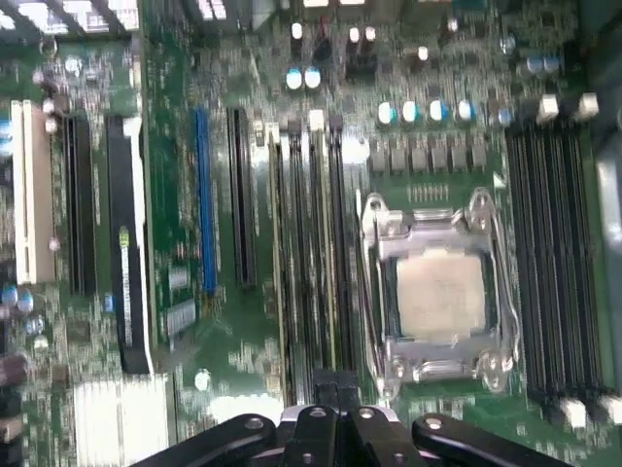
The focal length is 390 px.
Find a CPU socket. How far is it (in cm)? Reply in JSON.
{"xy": [441, 320], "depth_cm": 19.0}
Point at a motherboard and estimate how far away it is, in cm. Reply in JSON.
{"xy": [344, 185], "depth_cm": 19.8}
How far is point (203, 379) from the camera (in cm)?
19.2
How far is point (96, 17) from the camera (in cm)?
18.3
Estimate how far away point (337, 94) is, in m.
0.200
